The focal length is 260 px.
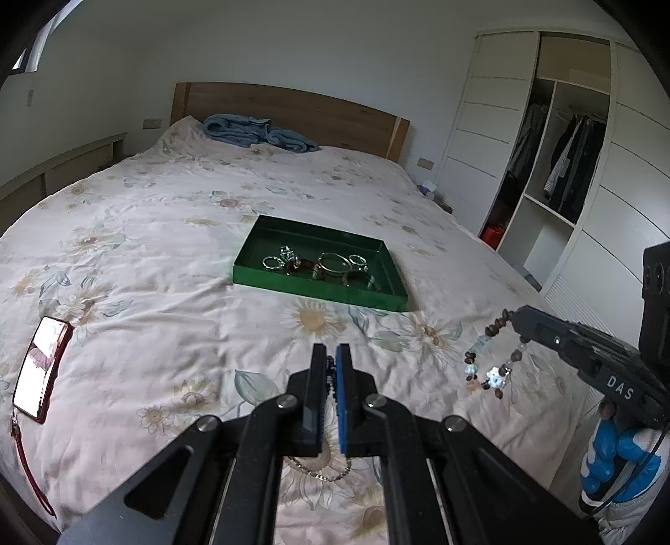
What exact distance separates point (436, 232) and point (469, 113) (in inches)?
67.31

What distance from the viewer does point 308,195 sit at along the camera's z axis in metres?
0.867

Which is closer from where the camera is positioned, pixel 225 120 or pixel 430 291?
pixel 430 291

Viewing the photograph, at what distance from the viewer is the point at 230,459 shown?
6.0 cm

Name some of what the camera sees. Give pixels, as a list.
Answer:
- bead bracelet (490,361)

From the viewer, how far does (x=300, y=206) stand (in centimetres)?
75.1

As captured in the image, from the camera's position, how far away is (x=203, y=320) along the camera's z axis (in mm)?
317

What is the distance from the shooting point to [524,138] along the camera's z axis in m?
1.238

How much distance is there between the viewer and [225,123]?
1.244 metres

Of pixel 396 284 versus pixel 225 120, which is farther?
pixel 225 120

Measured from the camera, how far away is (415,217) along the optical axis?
0.987 meters

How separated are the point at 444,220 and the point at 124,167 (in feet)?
4.939

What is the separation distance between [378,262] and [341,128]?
5.203 ft

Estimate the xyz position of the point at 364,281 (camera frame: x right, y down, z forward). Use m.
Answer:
(0.065, -0.002, 0.497)

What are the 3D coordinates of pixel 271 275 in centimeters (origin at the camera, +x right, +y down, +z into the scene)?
(-9.2, -1.0, 39.3)

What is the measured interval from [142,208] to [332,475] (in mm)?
710

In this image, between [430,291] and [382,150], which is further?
[382,150]

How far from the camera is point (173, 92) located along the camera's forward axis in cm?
125.6
